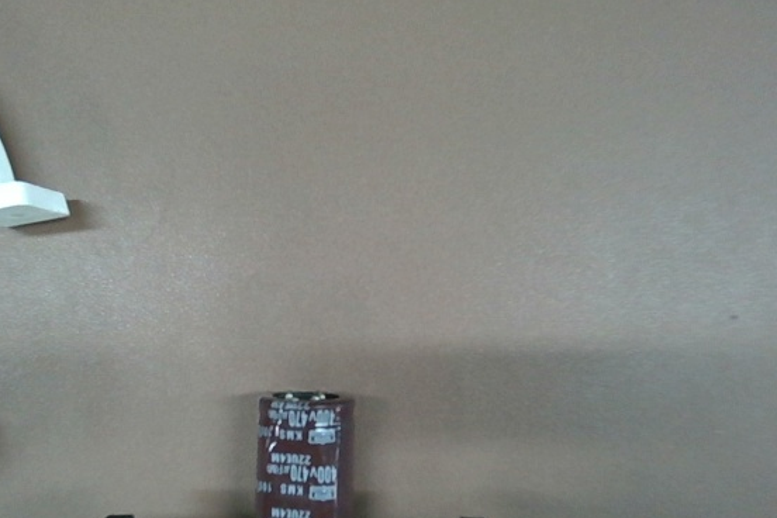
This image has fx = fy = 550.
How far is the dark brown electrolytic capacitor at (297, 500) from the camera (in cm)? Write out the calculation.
True size ≈ 2.8 cm
Edges: (255, 499), (350, 502)
Size in the image = √((350 − 255)² + (502 − 499)²) = 95 px
Depth = focal length × true size ÷ size in the image = 550 × 2.8 ÷ 95 = 16.2 cm
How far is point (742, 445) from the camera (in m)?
0.185
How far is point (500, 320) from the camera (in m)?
0.184
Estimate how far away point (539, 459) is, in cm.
18.5
